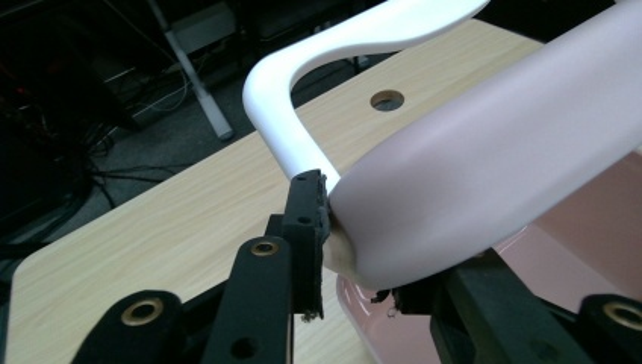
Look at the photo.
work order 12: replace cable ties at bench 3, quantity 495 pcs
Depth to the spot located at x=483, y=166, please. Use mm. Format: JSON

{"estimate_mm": 65}

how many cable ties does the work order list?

it lists 495 pcs.

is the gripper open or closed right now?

the gripper's jaws are open, with a pink object between them.

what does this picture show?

a black robot gripper with its jaws around a smooth pink object, above a light wood table.

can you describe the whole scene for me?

a black gripper reaches in from the bottom of the view, with a rounded pale pink object between its jaws. a curved white piece and a pink container are nearby on a light wood table with a round hole in it. the floor behind is dark, with cables and a metal leg showing.

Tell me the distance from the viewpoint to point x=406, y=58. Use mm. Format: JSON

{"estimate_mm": 541}

